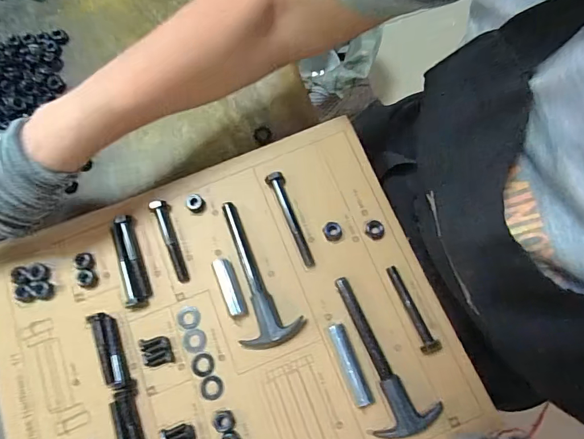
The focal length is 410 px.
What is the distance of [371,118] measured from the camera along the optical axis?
1.896 ft

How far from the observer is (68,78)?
466 millimetres

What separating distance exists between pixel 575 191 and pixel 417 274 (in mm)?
163

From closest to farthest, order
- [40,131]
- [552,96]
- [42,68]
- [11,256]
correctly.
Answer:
[552,96] < [40,131] < [11,256] < [42,68]

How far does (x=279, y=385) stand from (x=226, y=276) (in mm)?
102

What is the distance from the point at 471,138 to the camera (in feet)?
0.854

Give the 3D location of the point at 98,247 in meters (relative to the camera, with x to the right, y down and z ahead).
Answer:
(-0.179, 0.026, 0.381)

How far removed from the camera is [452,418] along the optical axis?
328mm

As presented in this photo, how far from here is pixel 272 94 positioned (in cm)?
44.9

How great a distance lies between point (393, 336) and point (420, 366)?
33mm

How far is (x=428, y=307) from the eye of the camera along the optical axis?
35.6 cm

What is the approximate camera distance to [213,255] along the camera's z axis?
1.238ft

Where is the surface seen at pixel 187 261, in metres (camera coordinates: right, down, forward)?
(-0.095, 0.039, 0.376)

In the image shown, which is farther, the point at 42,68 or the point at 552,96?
the point at 42,68

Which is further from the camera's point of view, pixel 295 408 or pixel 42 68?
pixel 42 68

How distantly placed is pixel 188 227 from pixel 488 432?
0.304 metres

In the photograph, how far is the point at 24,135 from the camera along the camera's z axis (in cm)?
30.3

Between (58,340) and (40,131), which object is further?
(58,340)

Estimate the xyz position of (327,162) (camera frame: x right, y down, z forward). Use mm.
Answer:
(34, -54, 395)

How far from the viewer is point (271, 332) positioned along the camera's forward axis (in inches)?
13.35

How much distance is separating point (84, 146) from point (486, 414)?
0.375 m

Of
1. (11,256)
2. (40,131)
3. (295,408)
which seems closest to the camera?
(40,131)

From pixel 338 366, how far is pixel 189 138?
10.79 inches
